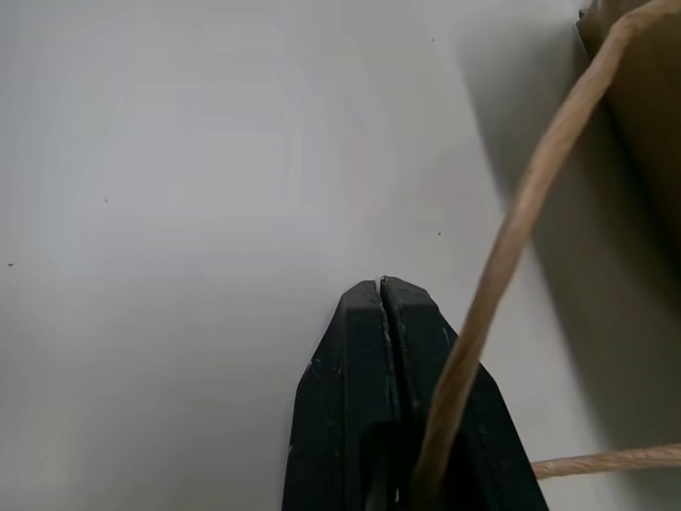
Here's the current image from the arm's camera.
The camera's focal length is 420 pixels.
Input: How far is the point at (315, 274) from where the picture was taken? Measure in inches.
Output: about 3.9 inches
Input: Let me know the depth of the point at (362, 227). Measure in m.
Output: about 0.107 meters
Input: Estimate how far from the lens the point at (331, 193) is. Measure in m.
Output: about 0.107 meters
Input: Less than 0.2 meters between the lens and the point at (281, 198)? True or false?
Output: true
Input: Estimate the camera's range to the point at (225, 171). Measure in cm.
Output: about 10.1 centimeters
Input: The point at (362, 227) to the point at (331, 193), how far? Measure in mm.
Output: about 12 millimeters
